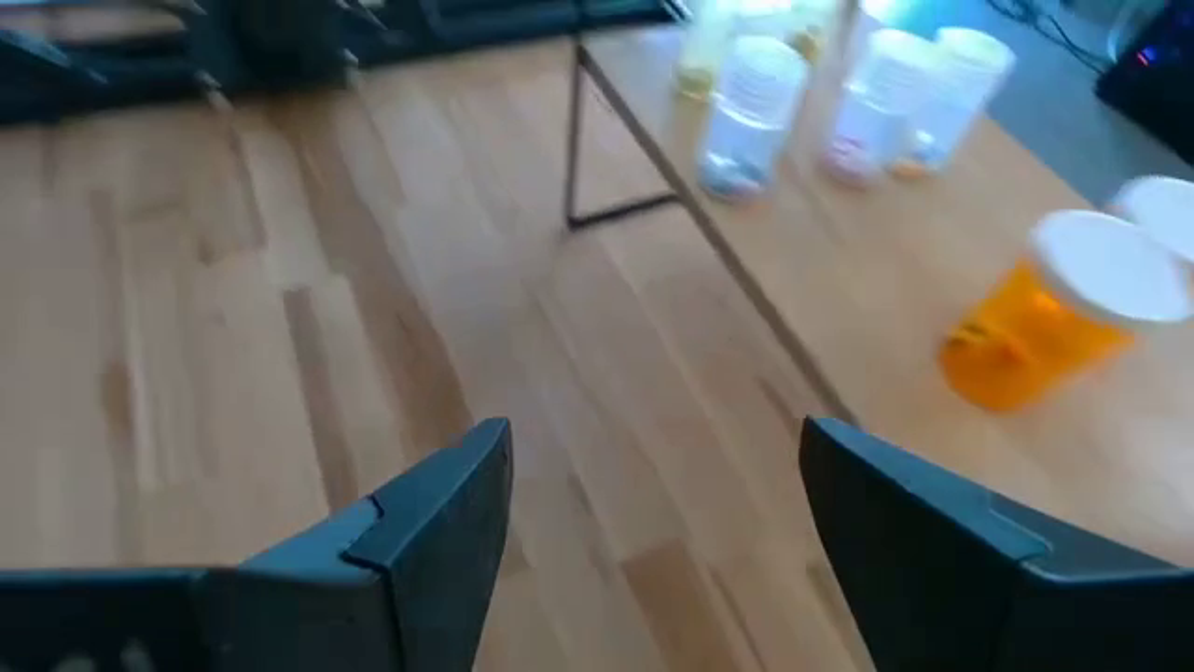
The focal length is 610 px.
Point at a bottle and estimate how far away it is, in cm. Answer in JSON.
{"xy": [765, 73], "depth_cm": 23.6}
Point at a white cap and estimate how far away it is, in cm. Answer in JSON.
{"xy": [1112, 273], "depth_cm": 18.9}
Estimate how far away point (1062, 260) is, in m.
0.191
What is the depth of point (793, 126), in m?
0.324
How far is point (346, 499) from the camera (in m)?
0.331
